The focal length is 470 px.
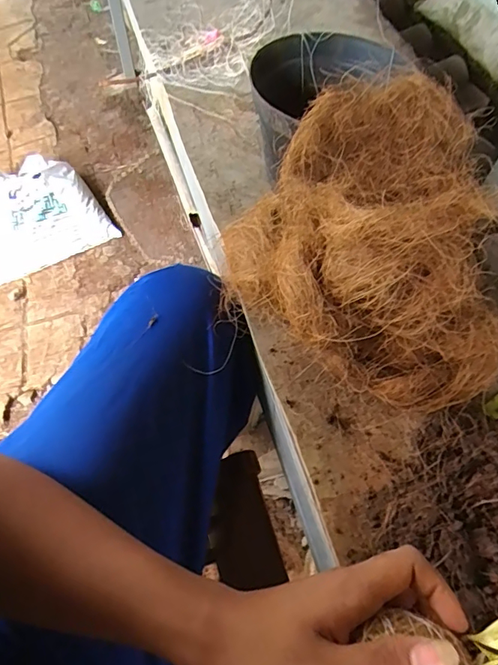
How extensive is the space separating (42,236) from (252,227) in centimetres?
104.4

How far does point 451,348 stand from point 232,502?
0.303m

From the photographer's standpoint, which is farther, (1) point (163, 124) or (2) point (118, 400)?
(1) point (163, 124)

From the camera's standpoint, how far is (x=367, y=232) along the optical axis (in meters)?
0.322

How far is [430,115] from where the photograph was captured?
37.3 centimetres

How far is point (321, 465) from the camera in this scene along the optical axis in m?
0.399

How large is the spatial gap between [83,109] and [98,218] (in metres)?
0.594

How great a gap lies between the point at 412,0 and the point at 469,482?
4.478 feet

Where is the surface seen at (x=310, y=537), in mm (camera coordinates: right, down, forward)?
(55, 182, 418)

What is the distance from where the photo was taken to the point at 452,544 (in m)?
0.349

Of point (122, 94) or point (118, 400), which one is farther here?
point (122, 94)

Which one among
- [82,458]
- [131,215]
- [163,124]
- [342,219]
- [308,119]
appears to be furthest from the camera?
[131,215]

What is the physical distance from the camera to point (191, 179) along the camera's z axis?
58.9 cm

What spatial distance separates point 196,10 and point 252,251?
59.8cm

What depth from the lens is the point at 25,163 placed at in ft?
4.588

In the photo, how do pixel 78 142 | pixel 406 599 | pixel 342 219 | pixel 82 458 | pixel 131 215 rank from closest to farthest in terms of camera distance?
pixel 406 599 < pixel 342 219 < pixel 82 458 < pixel 131 215 < pixel 78 142

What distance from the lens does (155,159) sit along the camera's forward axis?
1442mm

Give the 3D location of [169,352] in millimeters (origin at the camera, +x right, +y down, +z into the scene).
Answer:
(-74, 18, 441)

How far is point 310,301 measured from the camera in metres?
0.369

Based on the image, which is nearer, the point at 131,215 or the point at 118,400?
the point at 118,400

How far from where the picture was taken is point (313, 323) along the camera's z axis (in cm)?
36.9

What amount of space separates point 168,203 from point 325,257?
106.5cm

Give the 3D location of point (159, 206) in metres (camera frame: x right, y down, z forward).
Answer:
(-0.258, -0.365, 1.351)
